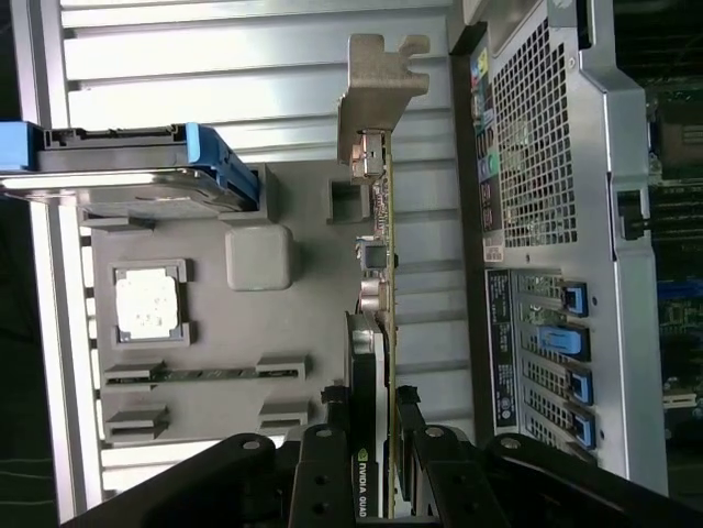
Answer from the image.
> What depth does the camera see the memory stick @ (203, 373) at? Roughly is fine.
Approximately 32 centimeters
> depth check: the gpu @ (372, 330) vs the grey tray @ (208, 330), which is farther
The grey tray
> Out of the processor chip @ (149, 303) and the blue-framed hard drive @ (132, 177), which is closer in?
The blue-framed hard drive
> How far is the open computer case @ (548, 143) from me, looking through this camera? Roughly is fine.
Approximately 22 centimeters
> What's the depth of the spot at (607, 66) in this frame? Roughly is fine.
Approximately 19 centimeters
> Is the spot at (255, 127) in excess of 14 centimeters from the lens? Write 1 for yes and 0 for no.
1
